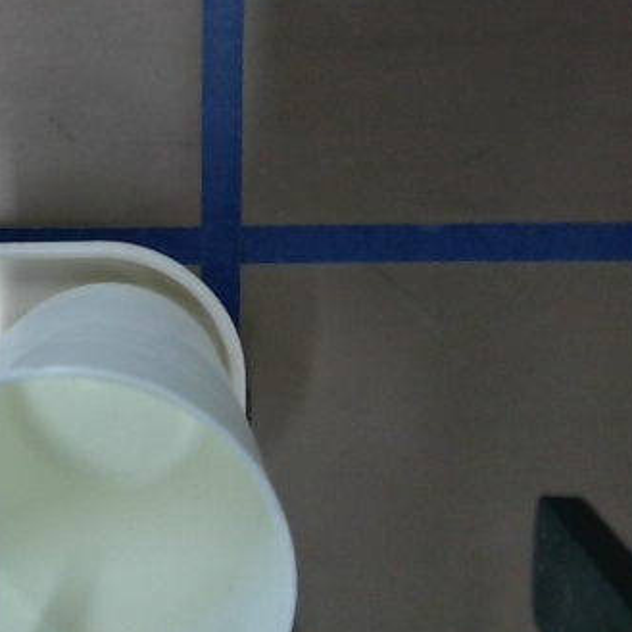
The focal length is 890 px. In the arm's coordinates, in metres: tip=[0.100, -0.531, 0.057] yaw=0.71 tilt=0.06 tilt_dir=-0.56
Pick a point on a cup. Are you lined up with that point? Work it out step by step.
Cup: pixel (97, 427)
Spot straight below the gripper: (271, 515)
Error right in the image ≈ -0.039 m
Error up in the image ≈ -0.014 m (as if seen from straight overhead; perspective puts the point's pixel above the landing spot)
Image right, in the arm's axes = (cos(yaw), sin(yaw)) = (cos(0.71), sin(0.71)) = (0.758, 0.652)
Image up, in the arm's axes = (-sin(yaw), cos(yaw)) = (-0.652, 0.758)
Move = error right · image right + error up · image up = -0.039 · (0.758, 0.652) + (-0.014) · (-0.652, 0.758) = (-0.020, -0.036) m
Goal = tip + move = (0.100, -0.531) + (-0.020, -0.036) = (0.080, -0.567) m
Length of the move = √((-0.020)² + (-0.036)²) = 0.041 m
Lined up (within 0.02 m)? 0.041 ≥ 0.02, so no
